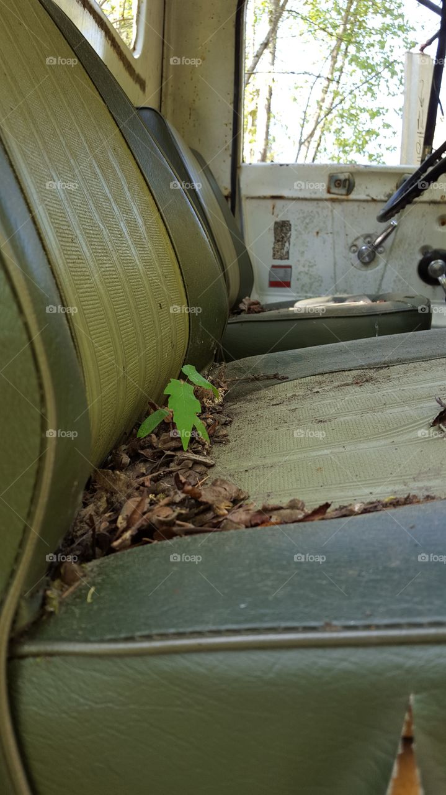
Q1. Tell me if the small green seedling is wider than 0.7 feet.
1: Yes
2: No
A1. 2

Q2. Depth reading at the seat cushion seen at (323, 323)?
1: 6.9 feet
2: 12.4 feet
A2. 1

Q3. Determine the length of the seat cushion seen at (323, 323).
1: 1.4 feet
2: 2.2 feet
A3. 1

